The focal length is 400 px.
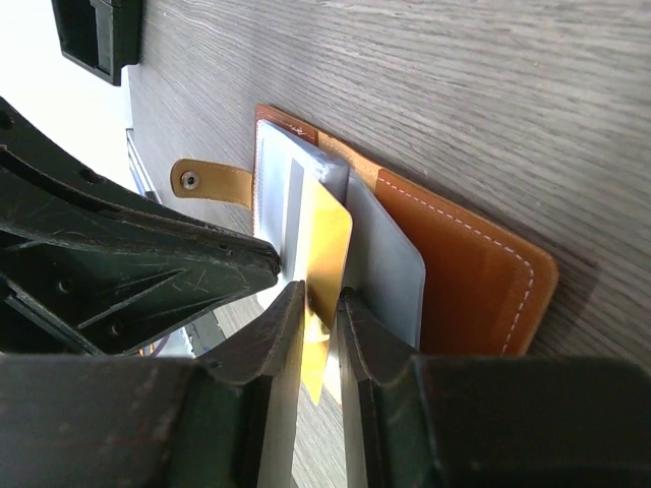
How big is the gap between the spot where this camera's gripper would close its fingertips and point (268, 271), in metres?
0.028

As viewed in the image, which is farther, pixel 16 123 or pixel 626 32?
pixel 16 123

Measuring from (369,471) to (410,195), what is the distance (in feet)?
0.242

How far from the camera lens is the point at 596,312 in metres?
0.079

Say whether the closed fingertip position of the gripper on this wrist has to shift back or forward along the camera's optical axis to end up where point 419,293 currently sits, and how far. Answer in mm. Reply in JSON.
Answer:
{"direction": "back", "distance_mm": 41}

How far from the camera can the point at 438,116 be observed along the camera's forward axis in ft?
0.345

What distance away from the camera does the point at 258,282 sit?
168mm

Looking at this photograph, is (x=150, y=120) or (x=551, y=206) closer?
(x=551, y=206)

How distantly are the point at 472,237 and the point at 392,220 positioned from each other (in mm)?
26

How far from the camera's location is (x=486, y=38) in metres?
0.090

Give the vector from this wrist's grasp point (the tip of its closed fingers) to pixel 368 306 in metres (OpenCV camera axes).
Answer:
(0.017, 0.003, -0.016)

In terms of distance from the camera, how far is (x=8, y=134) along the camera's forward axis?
134 mm

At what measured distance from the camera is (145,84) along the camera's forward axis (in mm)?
459

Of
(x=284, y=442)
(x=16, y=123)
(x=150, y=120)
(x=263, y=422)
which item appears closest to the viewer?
(x=263, y=422)

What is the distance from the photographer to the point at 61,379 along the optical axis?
3.3 cm

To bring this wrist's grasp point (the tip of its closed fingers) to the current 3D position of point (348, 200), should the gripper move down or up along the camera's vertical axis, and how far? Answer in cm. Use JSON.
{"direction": "up", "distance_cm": 3.3}

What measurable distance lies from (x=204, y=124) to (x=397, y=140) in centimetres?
20.5

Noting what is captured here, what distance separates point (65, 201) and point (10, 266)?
27mm

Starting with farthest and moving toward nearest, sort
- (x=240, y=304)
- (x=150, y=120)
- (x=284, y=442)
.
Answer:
(x=150, y=120)
(x=240, y=304)
(x=284, y=442)

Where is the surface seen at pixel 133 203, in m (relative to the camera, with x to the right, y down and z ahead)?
(-0.075, -0.015, 0.154)

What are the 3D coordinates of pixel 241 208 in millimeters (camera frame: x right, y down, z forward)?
(-53, -21, 247)

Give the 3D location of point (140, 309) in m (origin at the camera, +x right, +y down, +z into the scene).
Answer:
(-0.079, 0.028, 0.168)

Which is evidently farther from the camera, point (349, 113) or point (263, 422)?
point (349, 113)

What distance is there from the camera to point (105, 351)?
6.31 inches

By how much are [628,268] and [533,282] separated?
0.017m

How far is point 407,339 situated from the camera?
0.373 feet

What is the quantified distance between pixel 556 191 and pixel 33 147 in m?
0.163
